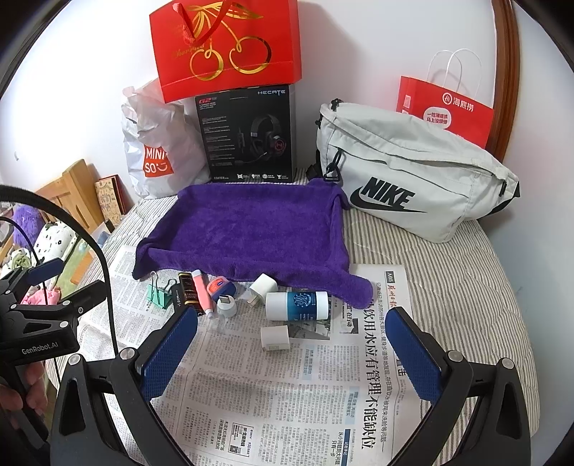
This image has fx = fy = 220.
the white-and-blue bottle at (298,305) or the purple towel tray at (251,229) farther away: the purple towel tray
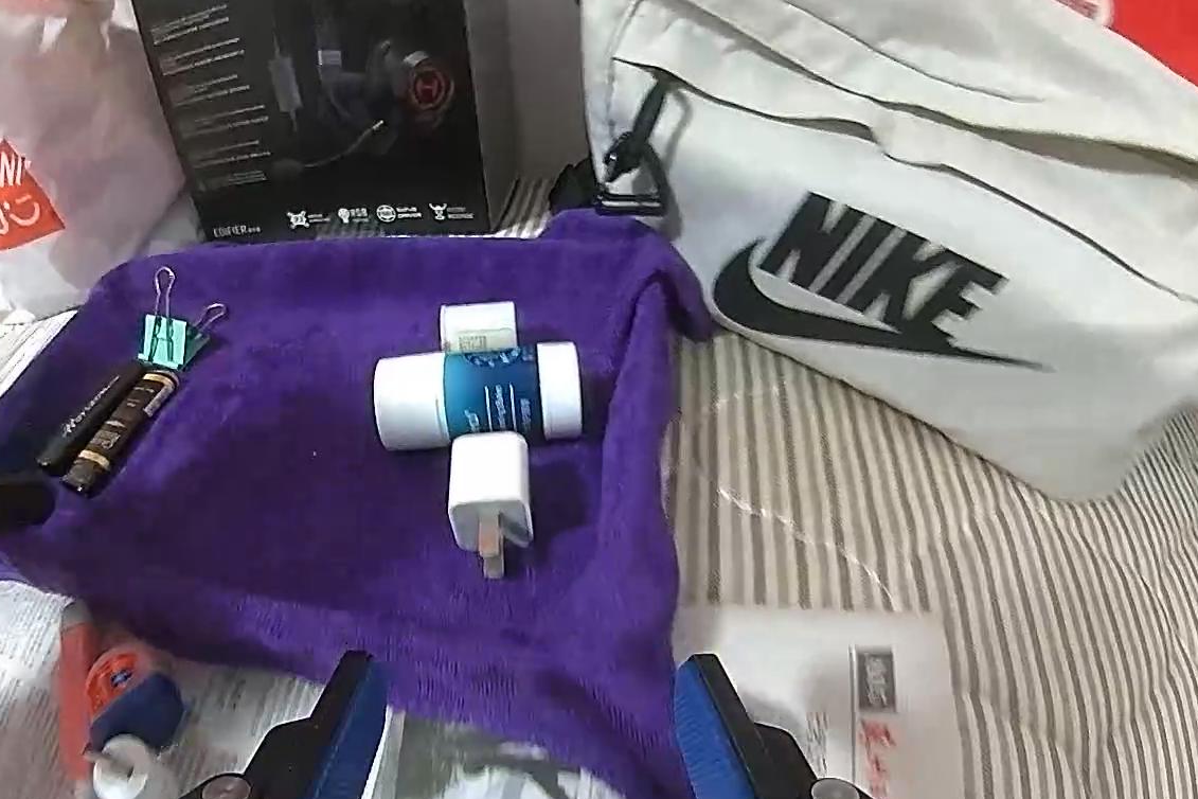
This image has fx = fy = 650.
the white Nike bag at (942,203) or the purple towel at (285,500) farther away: the purple towel
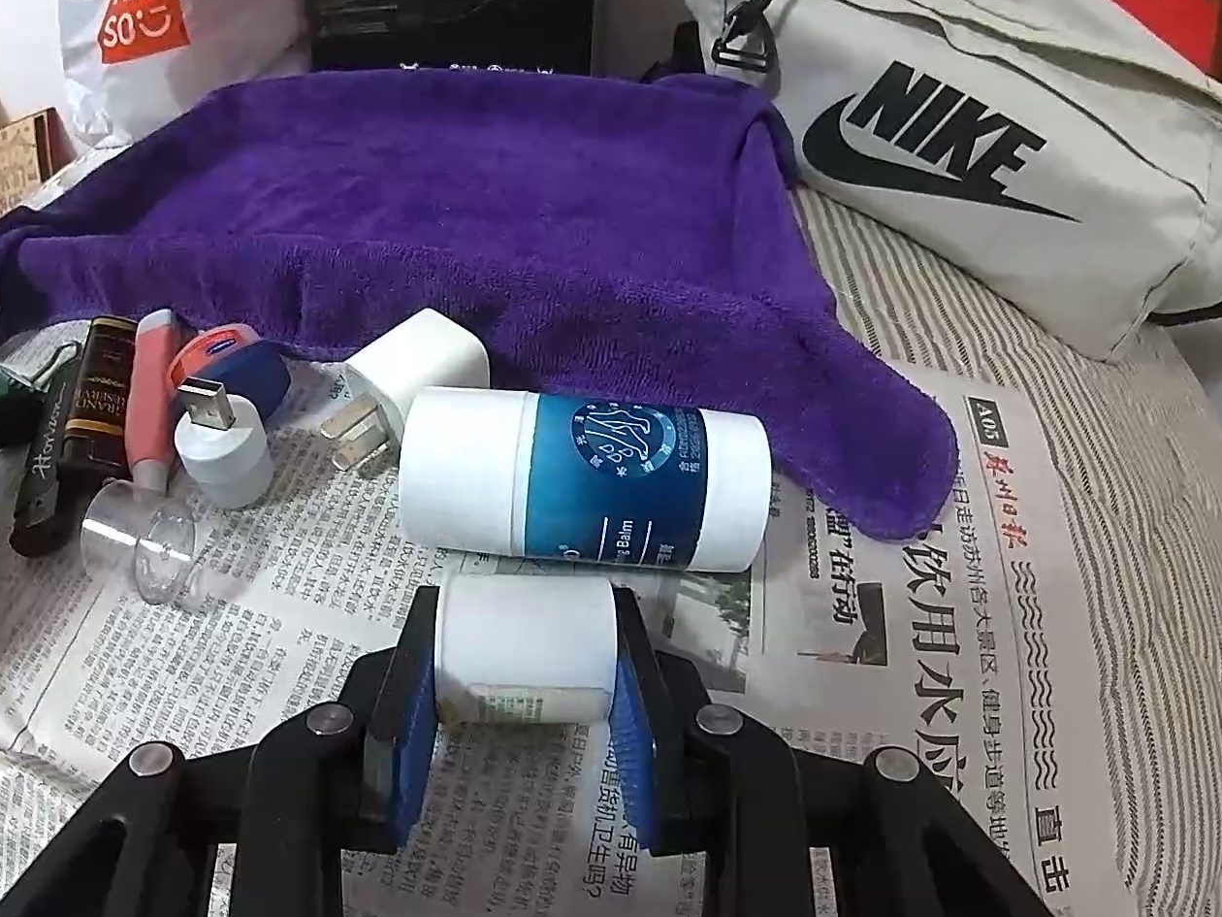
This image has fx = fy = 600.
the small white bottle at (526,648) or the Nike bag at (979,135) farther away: the Nike bag
